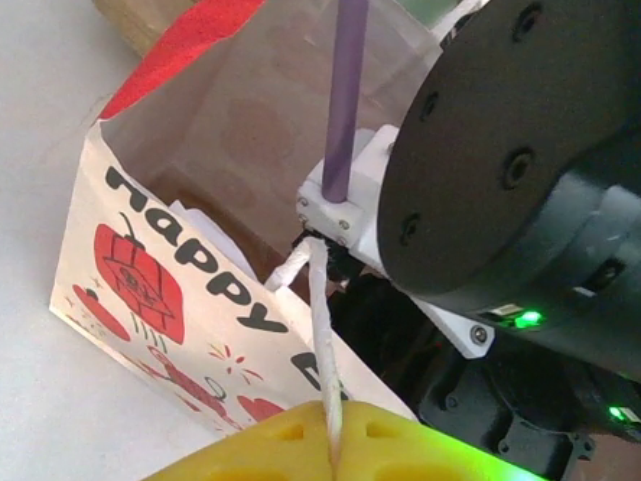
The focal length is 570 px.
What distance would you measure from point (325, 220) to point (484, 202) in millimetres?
96

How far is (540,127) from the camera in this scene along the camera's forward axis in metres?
0.078

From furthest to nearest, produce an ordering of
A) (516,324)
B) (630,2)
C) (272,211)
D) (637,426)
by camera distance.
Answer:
(272,211), (637,426), (516,324), (630,2)

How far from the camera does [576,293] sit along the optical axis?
0.079 metres

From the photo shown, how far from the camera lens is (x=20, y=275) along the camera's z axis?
36.3 cm

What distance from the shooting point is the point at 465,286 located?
85 millimetres

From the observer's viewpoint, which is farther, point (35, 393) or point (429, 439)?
point (35, 393)

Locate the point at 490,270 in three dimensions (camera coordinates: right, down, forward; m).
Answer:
(0.024, 0.004, 0.080)

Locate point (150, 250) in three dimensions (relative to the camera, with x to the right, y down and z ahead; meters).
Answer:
(-0.054, 0.003, 0.183)

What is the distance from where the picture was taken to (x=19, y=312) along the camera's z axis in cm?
35.7

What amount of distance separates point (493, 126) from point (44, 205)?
0.360 m

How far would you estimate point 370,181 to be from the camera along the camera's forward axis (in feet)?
0.599

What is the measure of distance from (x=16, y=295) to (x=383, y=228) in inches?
12.44

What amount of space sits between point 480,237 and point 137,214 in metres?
0.115

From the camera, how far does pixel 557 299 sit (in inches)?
3.17

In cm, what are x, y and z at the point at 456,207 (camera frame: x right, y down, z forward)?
(2.3, -0.6, 9.3)

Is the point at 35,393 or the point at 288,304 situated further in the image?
the point at 35,393

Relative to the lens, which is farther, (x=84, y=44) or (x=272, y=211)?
(x=84, y=44)

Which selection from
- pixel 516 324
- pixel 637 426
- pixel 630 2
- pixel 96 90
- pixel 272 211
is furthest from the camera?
pixel 96 90

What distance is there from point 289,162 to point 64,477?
0.759 feet

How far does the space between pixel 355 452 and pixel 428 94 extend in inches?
2.95

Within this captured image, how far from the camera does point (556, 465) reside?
18.9cm

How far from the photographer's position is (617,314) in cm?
8.2
